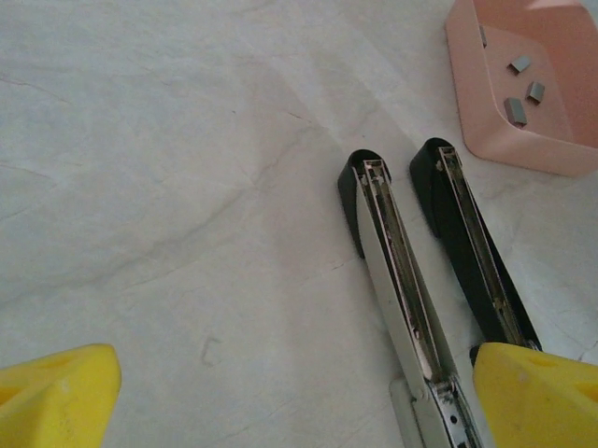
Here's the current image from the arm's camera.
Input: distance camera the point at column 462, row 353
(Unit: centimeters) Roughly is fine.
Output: approx. 22 centimeters
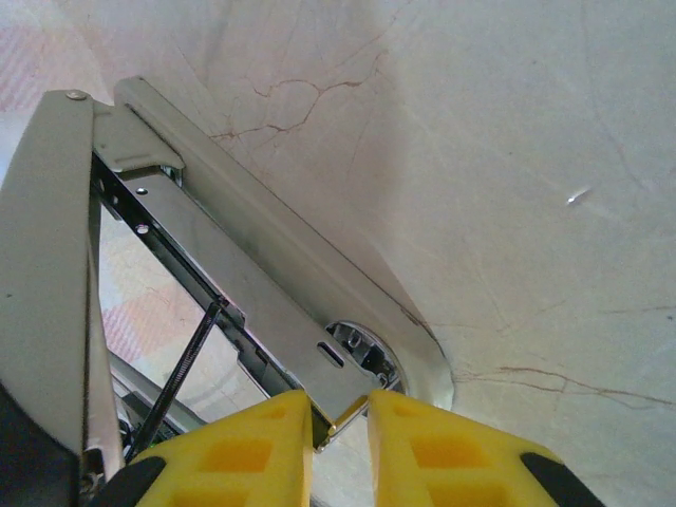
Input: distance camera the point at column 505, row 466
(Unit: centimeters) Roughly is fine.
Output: approx. 6 centimeters
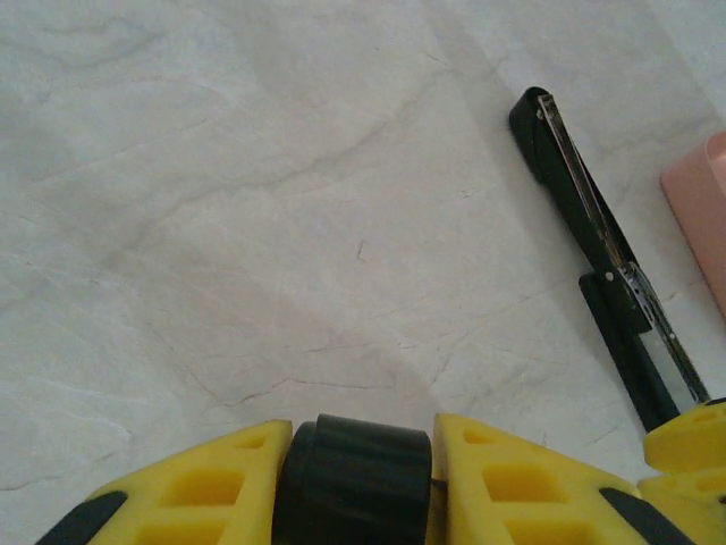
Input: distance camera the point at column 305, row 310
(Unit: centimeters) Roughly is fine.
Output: approx. 26 centimeters
